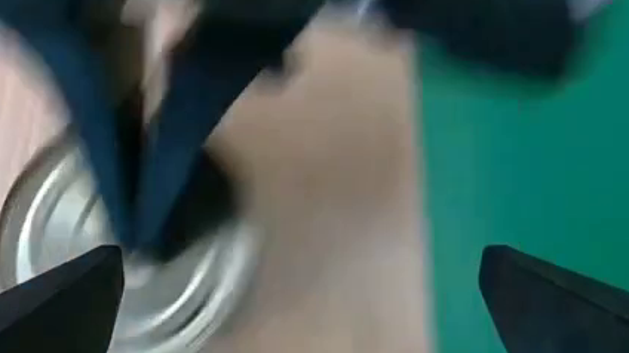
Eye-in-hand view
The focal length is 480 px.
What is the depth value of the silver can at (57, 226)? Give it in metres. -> Approximately 0.174 m
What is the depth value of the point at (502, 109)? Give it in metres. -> Approximately 0.355 m
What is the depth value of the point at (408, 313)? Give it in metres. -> Approximately 0.182 m
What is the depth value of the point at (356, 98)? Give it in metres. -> Approximately 0.204 m
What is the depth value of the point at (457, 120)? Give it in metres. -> Approximately 0.354 m
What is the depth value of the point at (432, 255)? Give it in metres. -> Approximately 0.329 m
